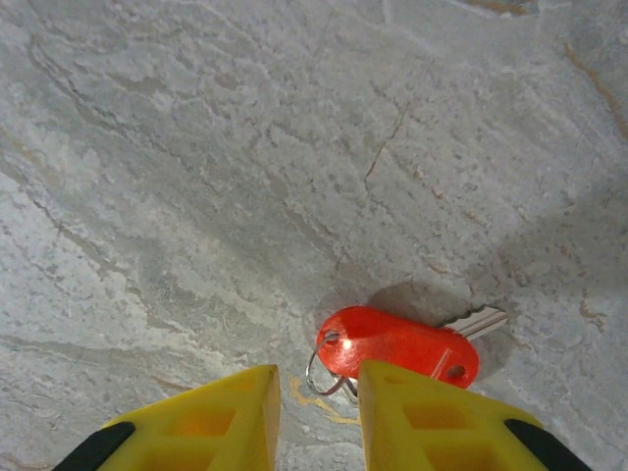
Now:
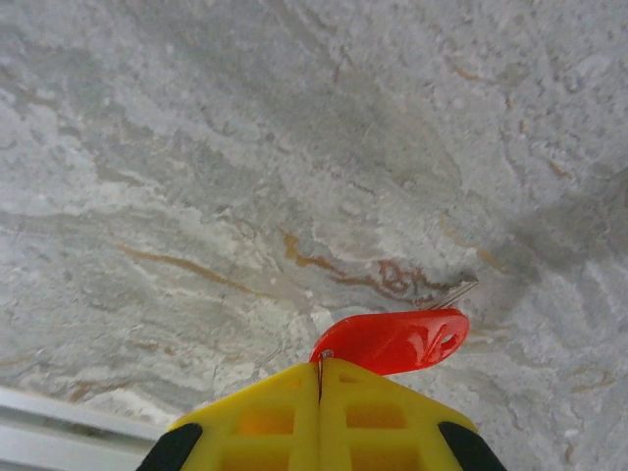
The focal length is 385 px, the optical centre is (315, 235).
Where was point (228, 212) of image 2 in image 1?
[245, 357]
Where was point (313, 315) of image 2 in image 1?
[309, 447]
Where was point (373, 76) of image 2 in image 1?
[365, 267]
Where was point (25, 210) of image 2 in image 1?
[86, 343]
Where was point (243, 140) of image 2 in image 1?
[263, 305]
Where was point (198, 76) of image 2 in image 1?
[234, 260]
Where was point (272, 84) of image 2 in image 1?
[288, 269]
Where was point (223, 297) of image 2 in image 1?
hidden
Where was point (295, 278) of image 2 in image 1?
[296, 414]
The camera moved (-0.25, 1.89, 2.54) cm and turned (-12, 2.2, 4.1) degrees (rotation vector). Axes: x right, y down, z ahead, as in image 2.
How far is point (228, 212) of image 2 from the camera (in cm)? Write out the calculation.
In image 1: (245, 357)
Lens distortion: small
Corrected for the turn = (245, 357) rotated by (12, -2.2, -4.1) degrees = (239, 278)
Disparity in y = 278 - 212 = 66 px
Pixels from centre = 278 - 235 = 43 px
Depth = (focal length · move down - pixels from centre · move ahead) / disparity = (385 · 1.89 - 43 · 2.54) / 66 = (727.65 - 109.22) / 66 = 618.43 / 66 = 9.4 cm
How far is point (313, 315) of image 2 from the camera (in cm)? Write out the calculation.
In image 1: (309, 447)
Lens distortion: small
Corrected for the turn = (309, 447) rotated by (12, -2.2, -4.1) degrees = (306, 352)
Disparity in y = 352 - 315 = 37 px
Pixels from centre = 352 - 235 = 117 px
Depth = (focal length · move down - pixels from centre · move ahead) / disparity = (385 · 1.89 - 117 · 2.54) / 37 = (727.65 - 297.18) / 37 = 430.47 / 37 = 11.6 cm
